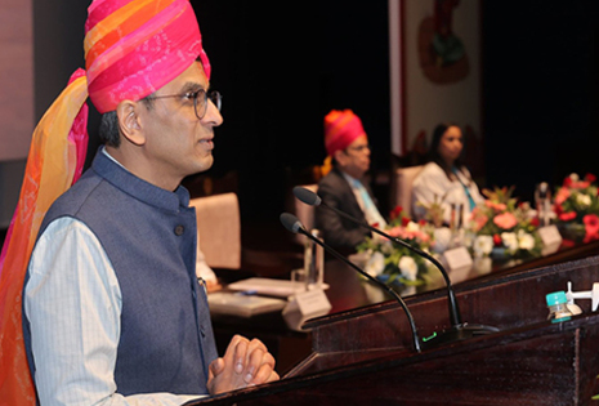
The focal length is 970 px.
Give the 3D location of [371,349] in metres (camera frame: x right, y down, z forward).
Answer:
(0.10, 0.21, 1.40)

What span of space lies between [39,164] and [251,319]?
4.89ft

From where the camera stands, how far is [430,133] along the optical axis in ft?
28.6

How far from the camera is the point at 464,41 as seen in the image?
30.0 ft

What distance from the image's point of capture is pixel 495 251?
4176 mm

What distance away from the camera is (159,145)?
1.41 m

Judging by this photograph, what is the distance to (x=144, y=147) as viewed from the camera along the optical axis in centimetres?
142

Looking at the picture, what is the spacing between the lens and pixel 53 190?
5.10 feet

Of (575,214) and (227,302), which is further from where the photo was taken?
(575,214)

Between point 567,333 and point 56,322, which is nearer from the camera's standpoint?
point 567,333

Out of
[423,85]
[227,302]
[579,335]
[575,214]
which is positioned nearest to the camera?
[579,335]

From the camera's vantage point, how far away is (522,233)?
4.15 metres

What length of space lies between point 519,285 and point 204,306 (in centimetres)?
48

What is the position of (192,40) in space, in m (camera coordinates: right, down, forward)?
(-0.16, -0.24, 1.44)

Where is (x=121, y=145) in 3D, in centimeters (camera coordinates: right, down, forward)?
(-26, -9, 143)

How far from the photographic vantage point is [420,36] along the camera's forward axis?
856 cm

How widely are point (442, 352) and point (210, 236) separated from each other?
132 inches

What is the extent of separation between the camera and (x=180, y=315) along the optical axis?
1399 mm

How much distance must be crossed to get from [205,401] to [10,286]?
0.58 m

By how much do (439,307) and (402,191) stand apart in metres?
4.60

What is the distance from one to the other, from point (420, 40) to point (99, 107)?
24.2 feet

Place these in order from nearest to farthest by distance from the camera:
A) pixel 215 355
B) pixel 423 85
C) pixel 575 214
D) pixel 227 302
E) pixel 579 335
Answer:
pixel 579 335, pixel 215 355, pixel 227 302, pixel 575 214, pixel 423 85

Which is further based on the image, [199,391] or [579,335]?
[199,391]
